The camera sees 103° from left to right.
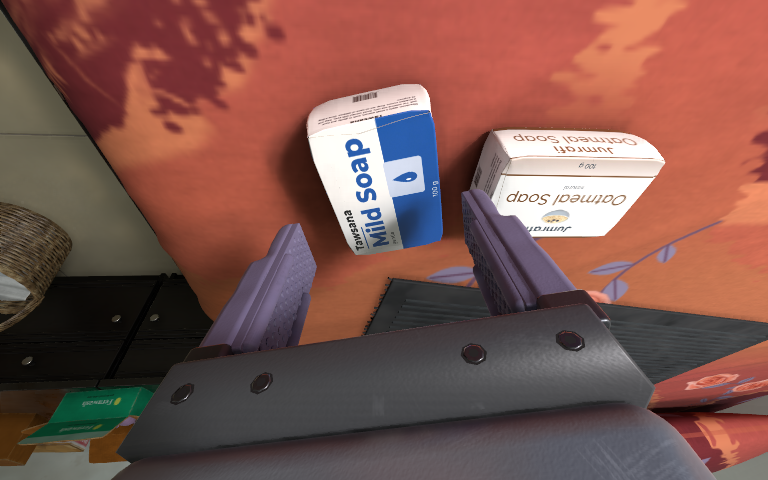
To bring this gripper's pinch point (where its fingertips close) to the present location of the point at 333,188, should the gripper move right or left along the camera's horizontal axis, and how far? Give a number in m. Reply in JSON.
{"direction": "left", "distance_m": 0.027}

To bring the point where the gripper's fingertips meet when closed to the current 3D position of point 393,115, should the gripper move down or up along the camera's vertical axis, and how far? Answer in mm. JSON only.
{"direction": "up", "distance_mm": 52}

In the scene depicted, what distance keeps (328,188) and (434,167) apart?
0.057 m

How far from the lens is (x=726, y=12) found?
14.5 centimetres

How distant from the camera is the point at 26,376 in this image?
32.79 inches

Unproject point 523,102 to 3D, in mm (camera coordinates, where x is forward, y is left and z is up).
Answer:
(170, -78, 76)

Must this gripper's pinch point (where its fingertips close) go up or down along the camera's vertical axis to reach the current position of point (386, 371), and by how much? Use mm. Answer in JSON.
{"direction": "down", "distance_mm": 30}

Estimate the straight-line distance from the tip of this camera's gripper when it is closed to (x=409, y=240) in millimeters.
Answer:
46

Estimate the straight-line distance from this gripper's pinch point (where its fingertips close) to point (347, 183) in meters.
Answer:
0.033

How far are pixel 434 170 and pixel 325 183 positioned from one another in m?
0.057

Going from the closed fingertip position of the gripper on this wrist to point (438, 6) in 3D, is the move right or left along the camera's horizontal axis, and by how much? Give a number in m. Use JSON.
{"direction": "right", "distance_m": 0.024}

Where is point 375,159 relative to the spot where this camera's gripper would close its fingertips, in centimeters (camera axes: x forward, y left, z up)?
(-0.2, 0.4, 3.6)

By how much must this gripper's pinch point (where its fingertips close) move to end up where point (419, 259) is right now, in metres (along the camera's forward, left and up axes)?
(0.107, -0.030, -0.021)

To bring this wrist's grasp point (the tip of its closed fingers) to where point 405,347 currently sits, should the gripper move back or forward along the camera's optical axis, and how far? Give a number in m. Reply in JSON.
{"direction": "back", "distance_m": 0.091}

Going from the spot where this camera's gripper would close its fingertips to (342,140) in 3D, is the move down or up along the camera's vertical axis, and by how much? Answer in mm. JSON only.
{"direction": "up", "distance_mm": 42}

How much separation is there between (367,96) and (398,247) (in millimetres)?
92

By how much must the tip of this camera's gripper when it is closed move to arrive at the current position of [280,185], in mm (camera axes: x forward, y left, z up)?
(47, 68, 32)

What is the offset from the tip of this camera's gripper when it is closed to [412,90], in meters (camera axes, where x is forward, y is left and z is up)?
(-0.005, -0.014, 0.069)

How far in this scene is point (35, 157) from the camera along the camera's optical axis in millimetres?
763

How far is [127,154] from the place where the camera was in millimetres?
186
